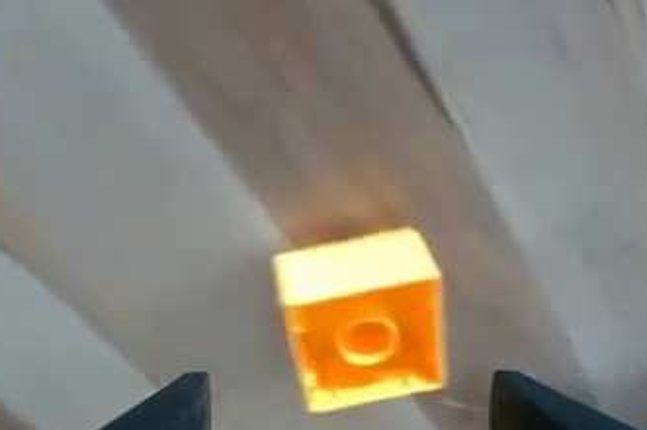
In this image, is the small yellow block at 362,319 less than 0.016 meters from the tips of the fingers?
No

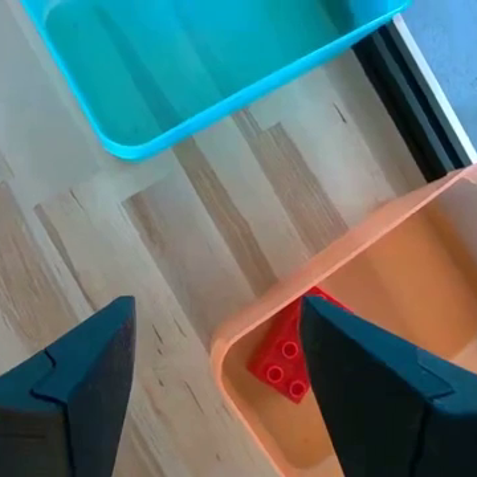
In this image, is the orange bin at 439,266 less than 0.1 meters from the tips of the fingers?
No

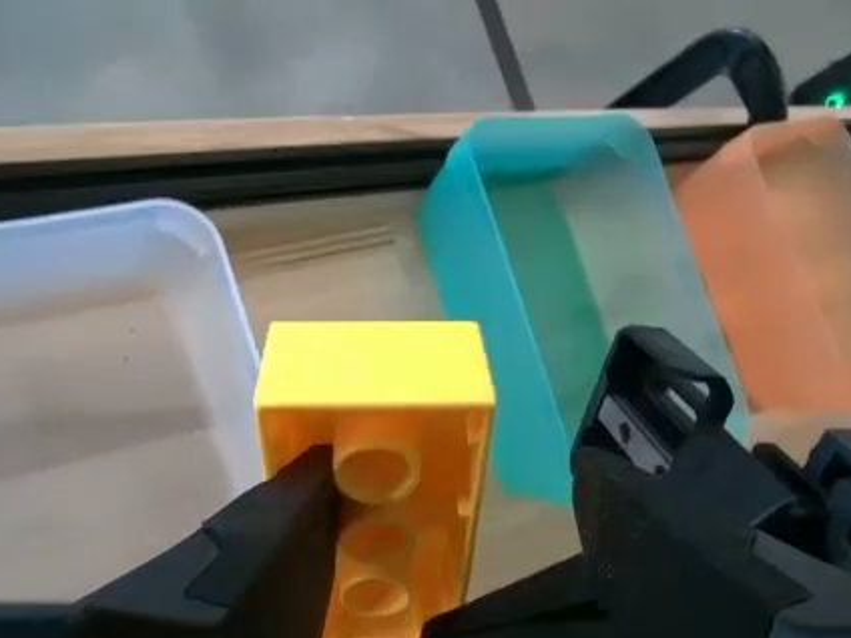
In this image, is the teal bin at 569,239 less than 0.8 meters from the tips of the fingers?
Yes

